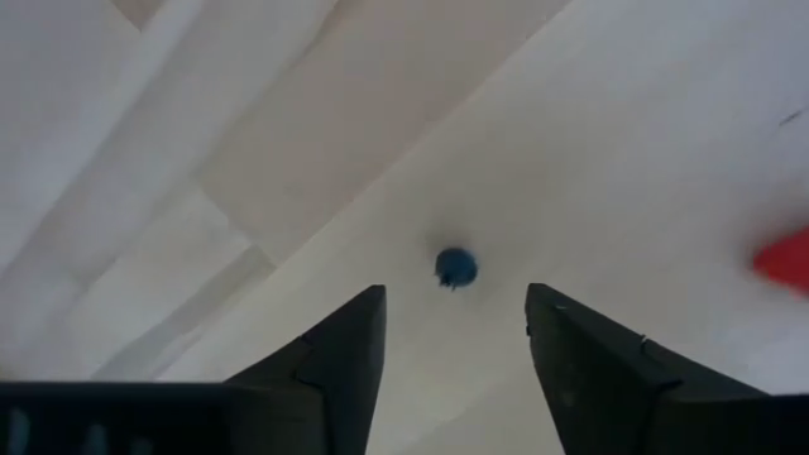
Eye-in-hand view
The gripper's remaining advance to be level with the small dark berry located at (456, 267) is 4 centimeters.
